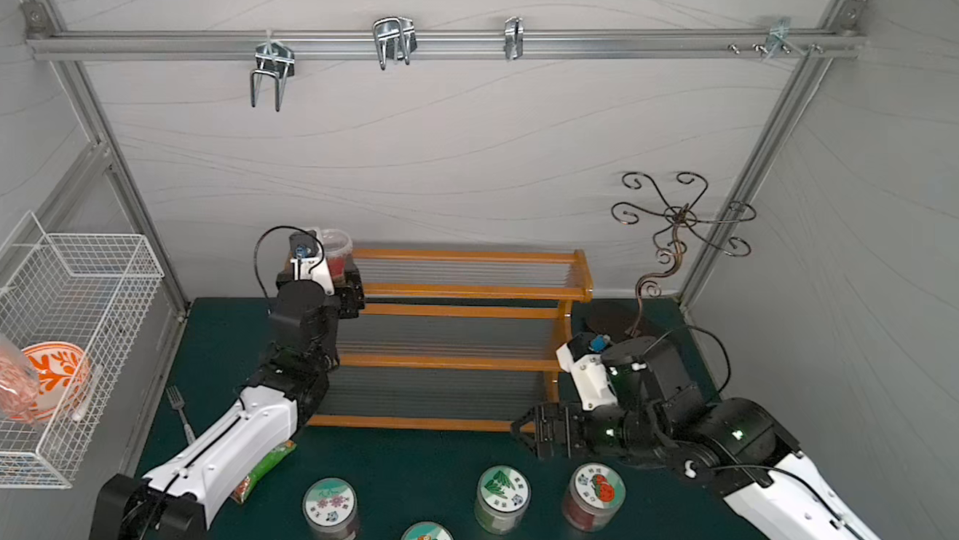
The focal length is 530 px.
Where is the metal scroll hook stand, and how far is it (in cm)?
(683, 221), 93.0 cm
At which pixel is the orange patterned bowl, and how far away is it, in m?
(64, 370), 0.691 m
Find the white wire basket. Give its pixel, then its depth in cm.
(7, 392), 56.7 cm
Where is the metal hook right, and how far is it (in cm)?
(780, 38), 78.9 cm
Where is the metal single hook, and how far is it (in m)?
(513, 42), 0.808 m
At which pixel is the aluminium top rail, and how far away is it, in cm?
(42, 44), 79.0 cm
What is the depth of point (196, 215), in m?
1.103
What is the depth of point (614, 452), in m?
0.584
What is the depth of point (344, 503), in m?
0.836
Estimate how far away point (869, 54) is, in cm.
80.4
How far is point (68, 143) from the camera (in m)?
0.877
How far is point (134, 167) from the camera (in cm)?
101.6
